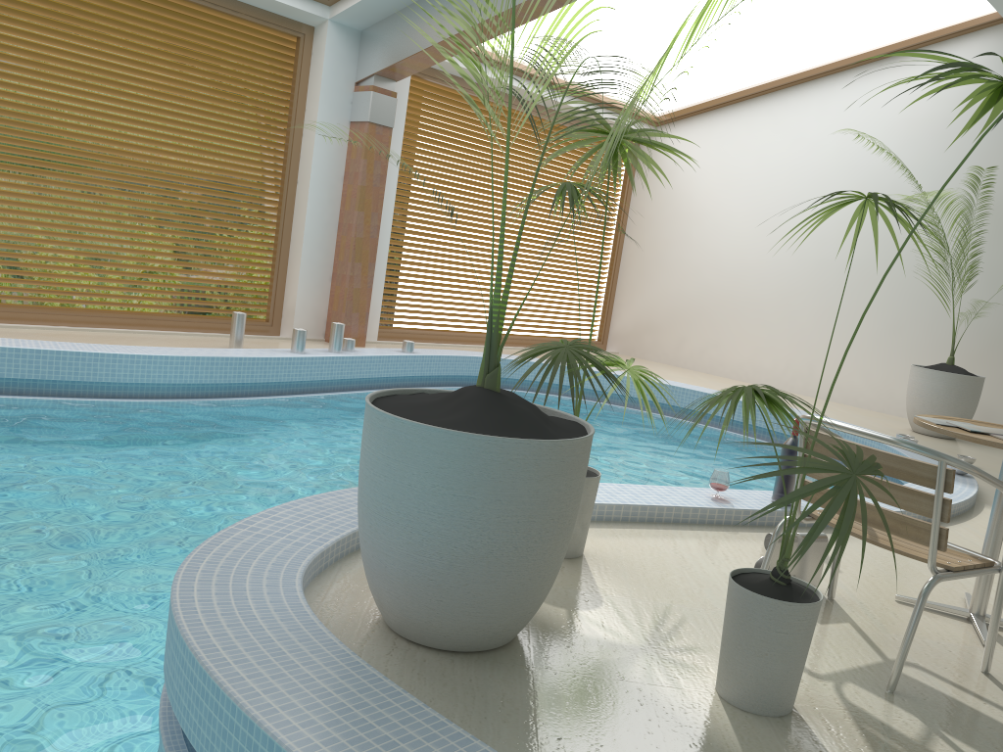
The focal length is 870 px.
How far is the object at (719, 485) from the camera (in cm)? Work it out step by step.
Endpoints: (718, 469), (718, 498)
Actual span: about 14.3 cm
Span in the image = 498 - 469 = 29 px
Distance = focal length * actual span / span in the image = 870 * 14.3 / 29 = 429.0 cm
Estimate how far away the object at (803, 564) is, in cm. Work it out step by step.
Endpoints: (758, 562), (820, 579)
Actual span: about 24.9 cm
Span in the image = sqrt((820 - 758)^2 + (579 - 562)^2) = 64 px
Distance = focal length * actual span / span in the image = 870 * 24.9 / 64 = 338.5 cm
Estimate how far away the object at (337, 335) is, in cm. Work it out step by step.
Endpoints: (337, 321), (334, 353)
Actual span: about 27.1 cm
Span in the image = sqrt((337 - 334)^2 + (353 - 321)^2) = 32 px
Distance = focal length * actual span / span in the image = 870 * 27.1 / 32 = 736.8 cm
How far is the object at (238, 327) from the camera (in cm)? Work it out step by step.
Endpoints: (239, 311), (235, 348)
Actual span: about 31.1 cm
Span in the image = sqrt((239 - 235)^2 + (348 - 311)^2) = 37 px
Distance = focal length * actual span / span in the image = 870 * 31.1 / 37 = 731.3 cm
